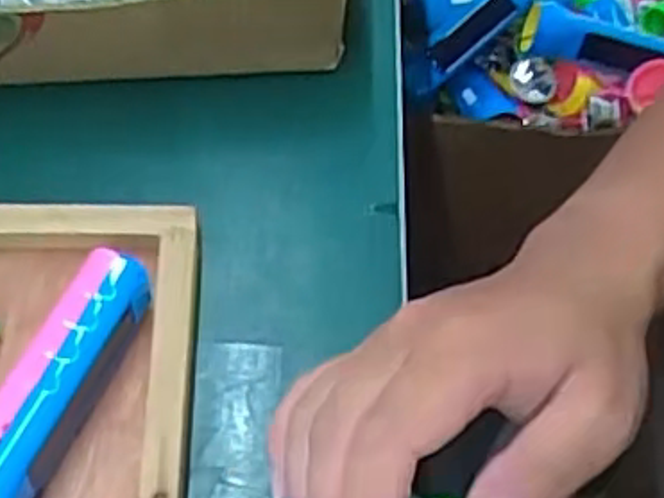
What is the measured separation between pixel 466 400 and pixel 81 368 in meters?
0.22

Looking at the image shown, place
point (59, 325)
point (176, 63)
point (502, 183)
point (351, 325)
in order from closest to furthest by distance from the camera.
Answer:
point (59, 325)
point (351, 325)
point (176, 63)
point (502, 183)

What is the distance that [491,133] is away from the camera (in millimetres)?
876

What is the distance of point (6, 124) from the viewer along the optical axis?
57.3cm

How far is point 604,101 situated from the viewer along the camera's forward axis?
0.90 m

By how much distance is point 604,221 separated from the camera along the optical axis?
37.8 cm

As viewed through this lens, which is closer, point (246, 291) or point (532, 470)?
point (532, 470)

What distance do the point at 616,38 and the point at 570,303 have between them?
67.3 centimetres

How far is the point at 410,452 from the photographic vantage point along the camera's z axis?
11.43 inches

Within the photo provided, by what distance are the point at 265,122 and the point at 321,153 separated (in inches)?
1.53

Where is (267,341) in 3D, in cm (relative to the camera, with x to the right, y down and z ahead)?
(-3.3, 4.6, 50.8)

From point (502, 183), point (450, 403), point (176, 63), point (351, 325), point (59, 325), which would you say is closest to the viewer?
point (450, 403)

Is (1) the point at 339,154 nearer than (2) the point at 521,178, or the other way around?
(1) the point at 339,154

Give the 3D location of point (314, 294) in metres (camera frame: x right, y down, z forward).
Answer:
(-0.010, 0.023, 0.522)

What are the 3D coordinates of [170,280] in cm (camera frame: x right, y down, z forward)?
(-8.1, 1.5, 49.7)

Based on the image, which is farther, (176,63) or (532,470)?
(176,63)

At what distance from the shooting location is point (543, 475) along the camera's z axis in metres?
0.30

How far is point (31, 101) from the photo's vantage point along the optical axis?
0.58 meters

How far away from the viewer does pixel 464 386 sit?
0.972 feet

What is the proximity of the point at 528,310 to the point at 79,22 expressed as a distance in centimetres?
32.3

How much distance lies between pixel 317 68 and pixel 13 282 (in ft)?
0.70

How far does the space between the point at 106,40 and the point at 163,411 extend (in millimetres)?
213

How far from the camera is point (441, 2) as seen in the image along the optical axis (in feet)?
3.19
